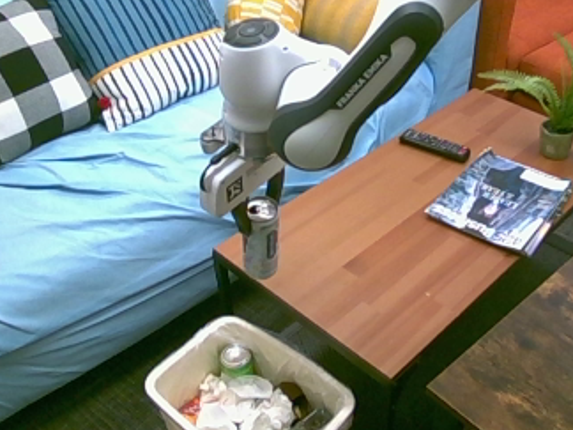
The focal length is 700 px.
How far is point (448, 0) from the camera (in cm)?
74.9
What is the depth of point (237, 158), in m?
0.952
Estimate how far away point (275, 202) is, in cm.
109.2
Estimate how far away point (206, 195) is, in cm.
94.8
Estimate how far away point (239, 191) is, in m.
0.976
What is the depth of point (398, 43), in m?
0.752
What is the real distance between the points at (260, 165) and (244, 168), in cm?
3.9
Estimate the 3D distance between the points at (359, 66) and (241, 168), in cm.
26.8
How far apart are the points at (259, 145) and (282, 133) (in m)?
0.123
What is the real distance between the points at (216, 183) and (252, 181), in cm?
7.3
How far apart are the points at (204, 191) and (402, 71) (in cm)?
33.8
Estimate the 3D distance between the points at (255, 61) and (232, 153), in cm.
15.0
